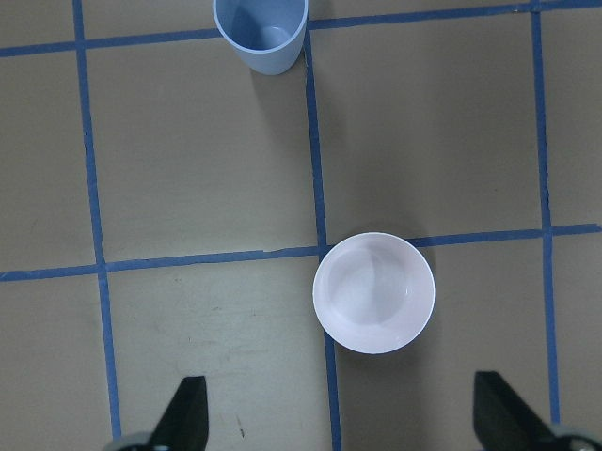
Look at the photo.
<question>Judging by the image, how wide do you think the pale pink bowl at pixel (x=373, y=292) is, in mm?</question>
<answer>122mm</answer>
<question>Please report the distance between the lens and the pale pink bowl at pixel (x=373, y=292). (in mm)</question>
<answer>474mm</answer>
